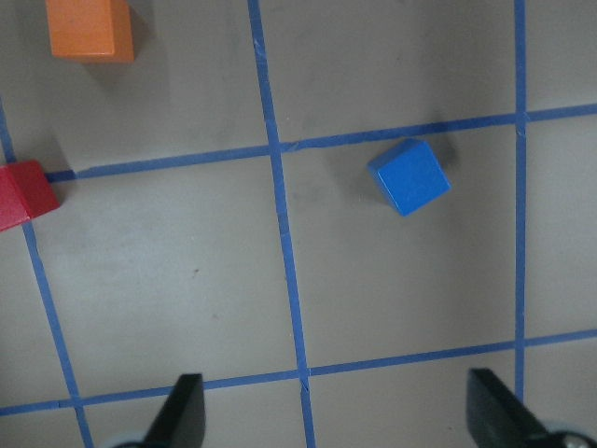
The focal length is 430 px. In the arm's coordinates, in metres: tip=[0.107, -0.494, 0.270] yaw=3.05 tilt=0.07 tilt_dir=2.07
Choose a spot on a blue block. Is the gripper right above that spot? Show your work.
Blue block: at (409, 175)
Spot straight below the gripper: (302, 236)
Offset right in the picture ≈ 0.092 m
Offset up in the picture ≈ 0.062 m
Picture right, in the arm's axes = (cos(yaw), sin(yaw)) = (cos(3.05), sin(3.05)) = (-0.996, 0.091)
Picture up, in the arm's axes = (-sin(yaw), cos(yaw)) = (-0.091, -0.996)
Move = offset right × picture right + offset up × picture up = 0.092 × (-0.996, 0.091) + 0.062 × (-0.091, -0.996) = (-0.097, -0.053) m
Target = tip + move = (0.107, -0.494) + (-0.097, -0.053) = (0.010, -0.547) m
Distance to move = √((-0.097)² + (-0.053)²) = 0.111 m
Lined up (within 0.02 m)? 0.111 ≥ 0.02, so no
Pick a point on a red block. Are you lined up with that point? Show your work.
Red block: at (28, 198)
Spot straight below the gripper: (302, 236)
Offset right in the picture ≈ -0.236 m
Offset up in the picture ≈ 0.051 m
Picture right, in the arm's axes = (cos(yaw), sin(yaw)) = (cos(3.05), sin(3.05)) = (-0.996, 0.091)
Picture up, in the arm's axes = (-sin(yaw), cos(yaw)) = (-0.091, -0.996)
Move = offset right × picture right + offset up × picture up = -0.236 × (-0.996, 0.091) + 0.051 × (-0.091, -0.996) = (0.230, -0.072) m
Target = tip + move = (0.107, -0.494) + (0.230, -0.072) = (0.337, -0.566) m
Distance to move = √(0.230² + (-0.072)²) = 0.241 m
Lined up (within 0.02 m)? 0.241 ≥ 0.02, so no
